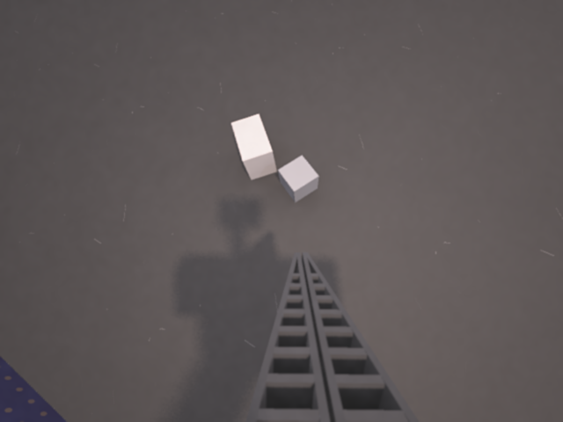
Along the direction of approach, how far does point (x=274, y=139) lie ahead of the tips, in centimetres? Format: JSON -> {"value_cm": 22.3}
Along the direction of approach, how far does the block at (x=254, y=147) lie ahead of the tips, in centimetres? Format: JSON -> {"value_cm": 16.2}
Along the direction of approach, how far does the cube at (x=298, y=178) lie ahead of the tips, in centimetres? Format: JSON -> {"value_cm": 14.7}
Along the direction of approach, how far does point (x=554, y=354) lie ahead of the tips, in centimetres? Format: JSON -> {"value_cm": 4.8}
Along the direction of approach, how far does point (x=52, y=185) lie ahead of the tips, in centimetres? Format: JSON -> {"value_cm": 20.8}
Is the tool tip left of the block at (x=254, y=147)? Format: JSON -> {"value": false}
